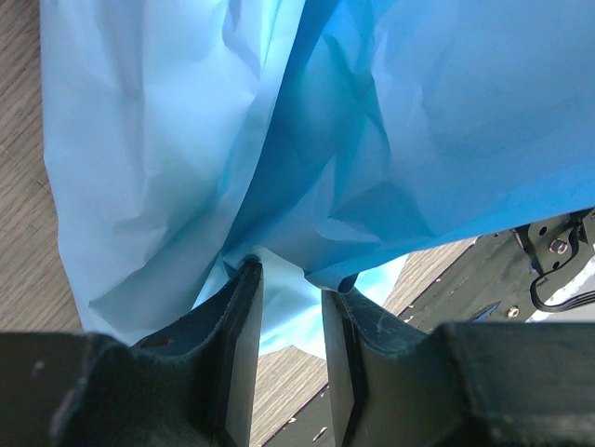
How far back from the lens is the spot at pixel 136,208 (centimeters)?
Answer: It's 9 cm away.
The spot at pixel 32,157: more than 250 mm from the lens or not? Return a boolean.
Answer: False
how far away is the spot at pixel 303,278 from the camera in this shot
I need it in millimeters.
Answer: It's 147 mm away.
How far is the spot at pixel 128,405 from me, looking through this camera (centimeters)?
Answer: The spot at pixel 128,405 sits about 4 cm away.
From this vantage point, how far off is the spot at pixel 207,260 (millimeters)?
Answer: I'd estimate 110 mm.
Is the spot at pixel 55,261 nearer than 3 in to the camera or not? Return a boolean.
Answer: False
